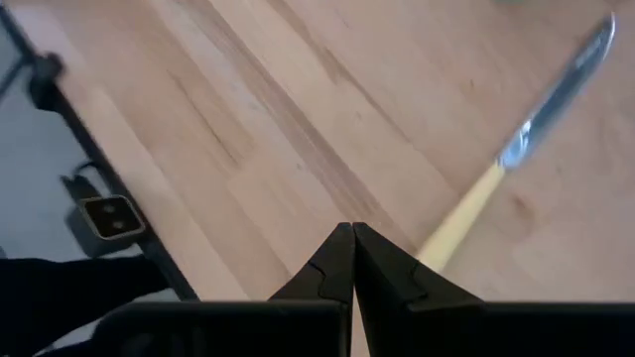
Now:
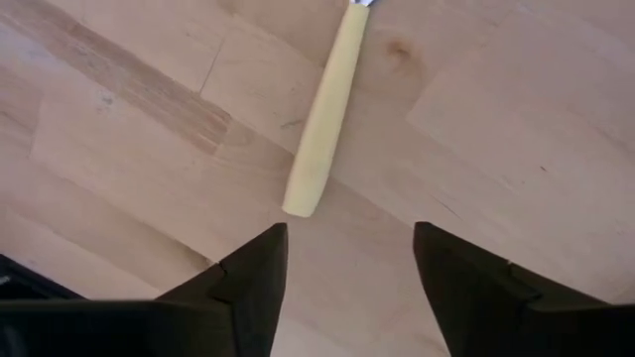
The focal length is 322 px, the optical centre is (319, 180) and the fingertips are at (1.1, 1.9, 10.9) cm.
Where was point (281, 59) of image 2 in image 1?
[432, 182]
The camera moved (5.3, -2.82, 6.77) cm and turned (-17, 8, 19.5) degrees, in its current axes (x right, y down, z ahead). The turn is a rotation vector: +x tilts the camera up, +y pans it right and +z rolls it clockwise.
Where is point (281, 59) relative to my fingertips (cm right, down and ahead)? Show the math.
Match in image 1: (432, 182)
Lens distortion: small
Corrected for the turn = (432, 182) rotated by (17, -8, -19.5) degrees = (367, 55)
Disparity in x = 367 - 281 = 86 px
Pixels from centre = 367 - 319 = 48 px
Depth = (focal length × move right - pixels from centre × move ahead) / disparity = (322 × 5.3 - 48 × 6.77) / 86 = (1706.6 - 324.96) / 86 = 1381.64 / 86 = 16.1 cm
Right of the camera = (x - centre x) × depth / focal length = (281 - 319) × 16.1 / 322 = -1.9 cm
Down from the camera = (y - centre y) × depth / focal length = (59 - 180) × 16.1 / 322 = -6.1 cm
Offset = (right, down, depth) - fingertips = (-1.9, -6.1, 16.1) - (1.1, 1.9, 10.9) = (-3.0, -8.0, 5.2) cm
Would the fingertips close on that exact spot? no
